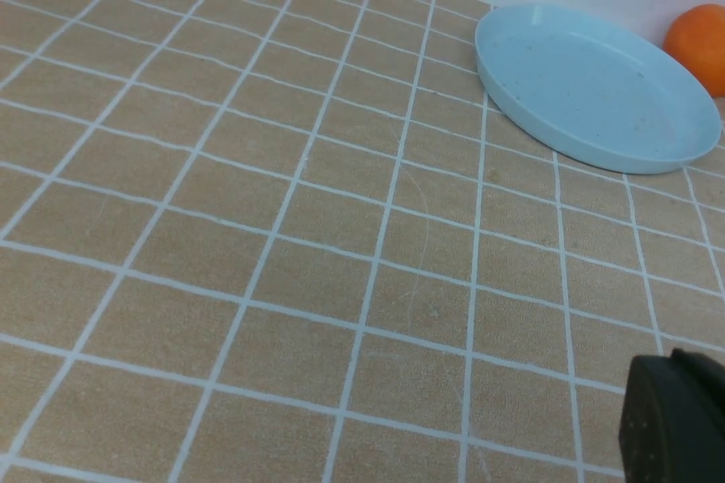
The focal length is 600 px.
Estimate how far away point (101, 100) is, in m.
0.304
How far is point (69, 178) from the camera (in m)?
0.266
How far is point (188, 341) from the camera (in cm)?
23.0
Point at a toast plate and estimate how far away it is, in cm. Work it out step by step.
Position in the image: (583, 82)
Edges: (475, 38), (715, 146)
Size in the image = √((715 − 475)² + (146 − 38)²) = 263 px
Real size ≈ 18.2 cm
Depth = focal length × real size / size in the image = 600 × 18.2 / 263 = 41.5 cm
